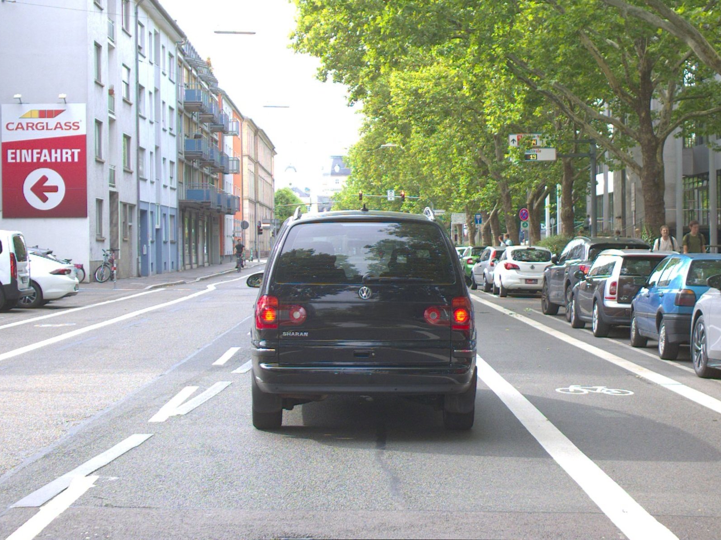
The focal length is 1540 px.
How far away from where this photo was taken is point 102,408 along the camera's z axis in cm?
1368

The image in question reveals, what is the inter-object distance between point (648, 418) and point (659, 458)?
2.40 metres

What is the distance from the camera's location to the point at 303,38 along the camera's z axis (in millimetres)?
49509

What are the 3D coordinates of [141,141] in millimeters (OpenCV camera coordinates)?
(-9273, -5409, 65401)

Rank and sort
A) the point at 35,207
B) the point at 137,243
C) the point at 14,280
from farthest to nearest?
the point at 137,243 > the point at 35,207 > the point at 14,280

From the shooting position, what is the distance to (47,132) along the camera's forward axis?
54.9 metres

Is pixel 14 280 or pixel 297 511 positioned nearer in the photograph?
pixel 297 511

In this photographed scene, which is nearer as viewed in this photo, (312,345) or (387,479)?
(387,479)

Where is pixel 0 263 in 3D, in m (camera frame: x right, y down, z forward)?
(-8.00, -0.13, 34.37)

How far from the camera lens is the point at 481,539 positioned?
309 inches

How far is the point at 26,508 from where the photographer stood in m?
8.56

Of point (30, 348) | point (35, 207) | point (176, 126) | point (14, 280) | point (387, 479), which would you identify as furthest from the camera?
point (176, 126)

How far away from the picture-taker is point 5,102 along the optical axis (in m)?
54.9

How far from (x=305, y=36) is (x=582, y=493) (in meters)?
41.1

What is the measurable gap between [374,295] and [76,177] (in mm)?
45209

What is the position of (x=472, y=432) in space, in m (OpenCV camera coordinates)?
(0.84, 1.21, 11.55)

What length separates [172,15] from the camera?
73.3 metres

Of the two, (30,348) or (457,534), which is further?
(30,348)

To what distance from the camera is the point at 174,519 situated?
8207 millimetres

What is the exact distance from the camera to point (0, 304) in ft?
113

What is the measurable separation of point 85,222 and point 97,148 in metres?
2.66

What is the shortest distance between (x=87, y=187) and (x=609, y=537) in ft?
159

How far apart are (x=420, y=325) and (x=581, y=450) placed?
149 centimetres
